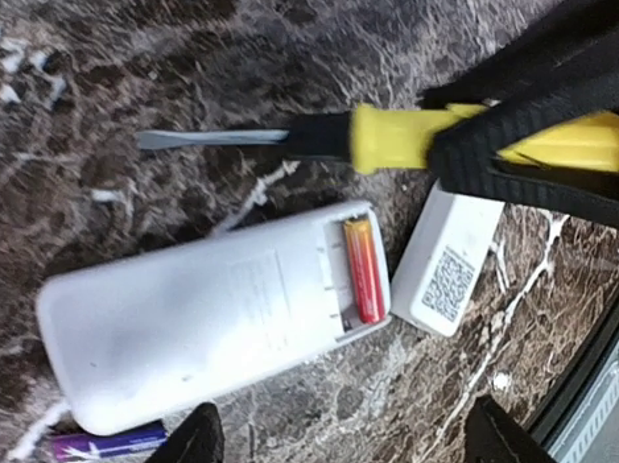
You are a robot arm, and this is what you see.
Prompt: how far to the screwdriver from the fingertips
A. 7.0 centimeters B. 10.1 centimeters
Response: A

Prompt: So is the purple battery left of the fingers, or right of them?
A. right B. left
Response: B

Prompt: Estimate the vertical offset, in the gripper's own frame, from the end-effector axis to the purple battery.
A. 4.4 centimeters down B. 4.4 centimeters up
Response: A

